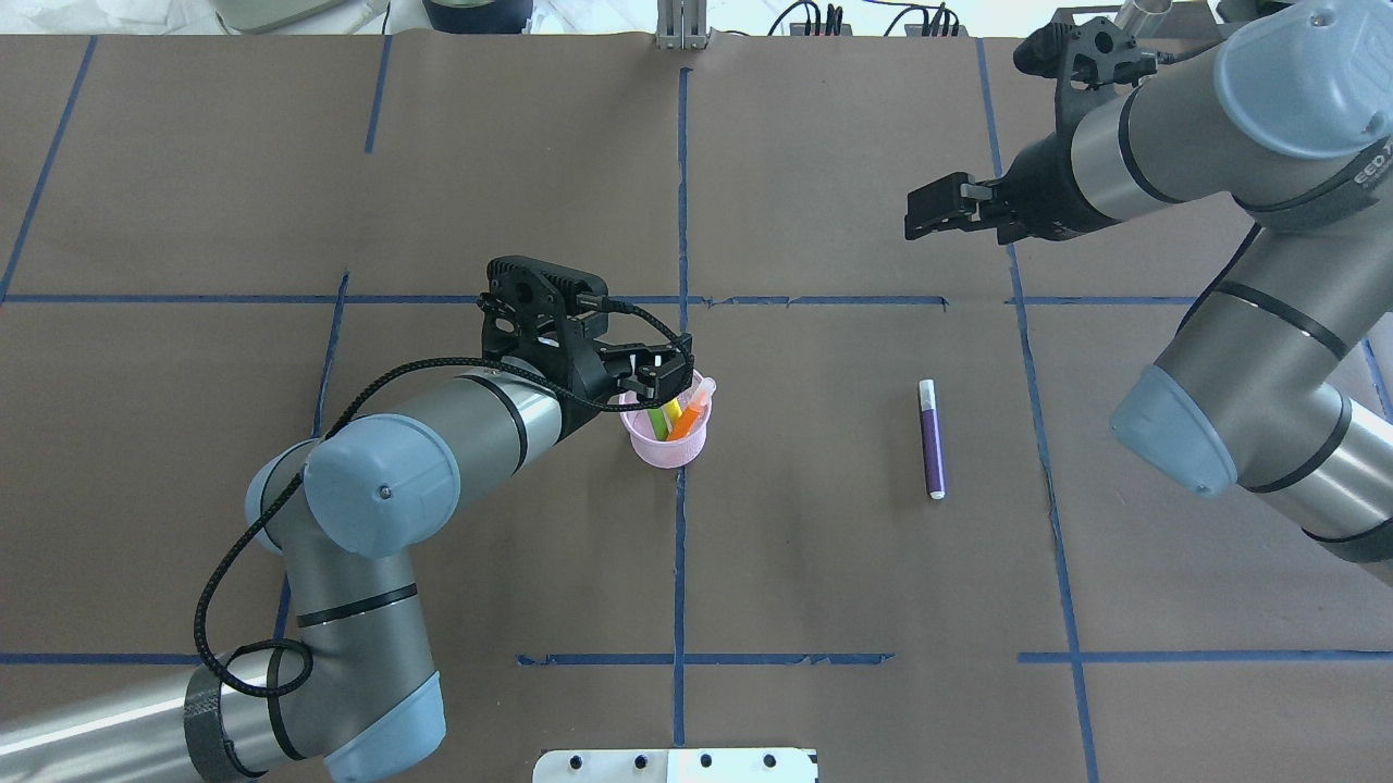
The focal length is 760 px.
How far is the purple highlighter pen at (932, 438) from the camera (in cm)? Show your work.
Opposite edges: (927, 378), (938, 499)
Real size ≈ 13.6 cm
Size in the image = √((938 - 927)² + (499 - 378)²) = 121 px
Distance from the camera = focal length × real size / size in the image = 760 × 13.6 / 121 = 85.4 cm
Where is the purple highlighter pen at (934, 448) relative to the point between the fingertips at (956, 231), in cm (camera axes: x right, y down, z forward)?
3.2, 20.2, 16.5
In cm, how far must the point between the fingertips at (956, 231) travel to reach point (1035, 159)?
15.0
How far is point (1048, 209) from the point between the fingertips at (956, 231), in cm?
15.2
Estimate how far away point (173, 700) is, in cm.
46.2
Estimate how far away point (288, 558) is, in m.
0.486
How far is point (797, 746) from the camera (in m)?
0.720
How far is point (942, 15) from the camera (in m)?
1.136
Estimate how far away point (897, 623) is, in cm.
77.0
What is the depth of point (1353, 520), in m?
0.427
